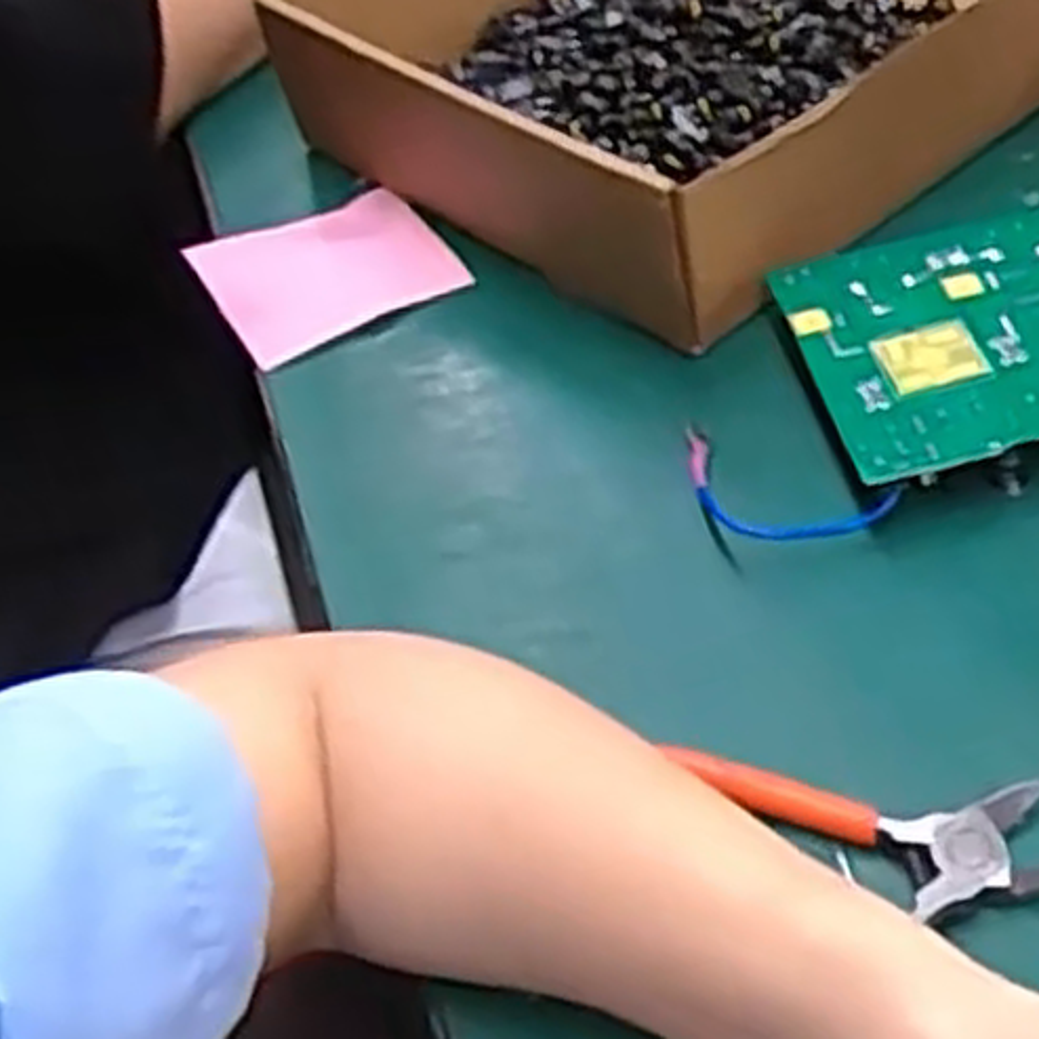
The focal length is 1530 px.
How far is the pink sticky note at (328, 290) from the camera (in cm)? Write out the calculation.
Opposite edges: (221, 313), (428, 226)
True span ≈ 8.5 cm
Span in the image = sqrt((428 - 221)^2 + (313 - 226)^2) = 225 px
Depth = focal length * true span / span in the image = 1530 * 8.5 / 225 = 57.8 cm
